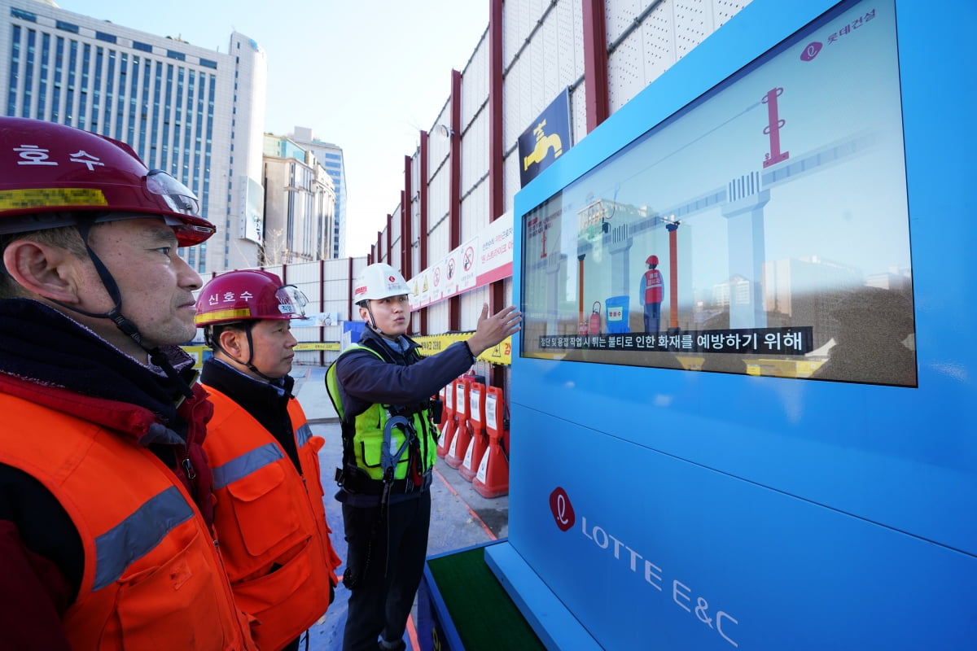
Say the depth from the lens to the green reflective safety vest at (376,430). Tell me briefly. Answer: Depth: 200.1 centimeters.
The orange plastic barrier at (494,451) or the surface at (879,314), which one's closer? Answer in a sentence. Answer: It looks like the surface at (879,314) is nearer.
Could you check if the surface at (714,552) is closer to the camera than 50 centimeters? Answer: no
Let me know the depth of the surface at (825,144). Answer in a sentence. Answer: That's 89.7 centimeters.
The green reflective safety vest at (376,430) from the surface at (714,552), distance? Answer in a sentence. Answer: My estimate is 138.3 centimeters.
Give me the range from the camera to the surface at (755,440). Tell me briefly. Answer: Roughly 95.7 centimeters.
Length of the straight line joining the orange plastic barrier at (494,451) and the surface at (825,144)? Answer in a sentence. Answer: It comes to 354.4 centimeters.
